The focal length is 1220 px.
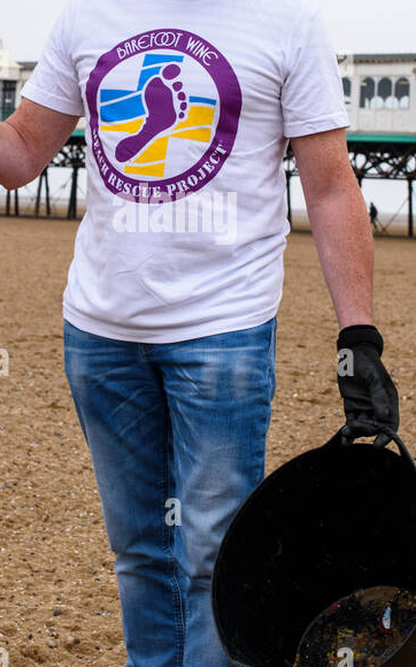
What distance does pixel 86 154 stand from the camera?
345cm

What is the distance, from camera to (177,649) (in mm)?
3713

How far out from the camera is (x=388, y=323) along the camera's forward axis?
14595 mm

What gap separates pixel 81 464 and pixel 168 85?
194 inches

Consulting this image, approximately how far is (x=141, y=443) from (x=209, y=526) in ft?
1.12

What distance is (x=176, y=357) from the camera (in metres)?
3.32

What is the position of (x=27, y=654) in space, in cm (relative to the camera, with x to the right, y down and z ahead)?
(-72, 128, 493)

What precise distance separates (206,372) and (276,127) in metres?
0.69

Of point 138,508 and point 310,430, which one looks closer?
point 138,508

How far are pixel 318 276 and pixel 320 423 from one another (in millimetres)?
13174

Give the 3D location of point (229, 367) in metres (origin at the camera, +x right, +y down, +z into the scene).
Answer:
(0.06, 0.09, 3.27)

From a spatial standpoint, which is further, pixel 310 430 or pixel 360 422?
pixel 310 430

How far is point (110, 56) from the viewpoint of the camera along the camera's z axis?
3.30 metres

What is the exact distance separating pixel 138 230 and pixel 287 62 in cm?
60

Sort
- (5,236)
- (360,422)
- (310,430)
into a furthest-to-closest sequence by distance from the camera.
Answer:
(5,236) > (310,430) > (360,422)

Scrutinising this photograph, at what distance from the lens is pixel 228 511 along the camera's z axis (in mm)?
3352

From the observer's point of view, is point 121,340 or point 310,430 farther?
point 310,430

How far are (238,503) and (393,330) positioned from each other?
10.8 meters

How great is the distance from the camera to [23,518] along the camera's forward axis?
22.0 ft

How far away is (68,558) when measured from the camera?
20.1 ft

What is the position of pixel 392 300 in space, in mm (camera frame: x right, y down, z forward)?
(2648, -478, 17674)

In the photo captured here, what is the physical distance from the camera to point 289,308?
638 inches

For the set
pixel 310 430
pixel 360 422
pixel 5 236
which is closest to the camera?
pixel 360 422
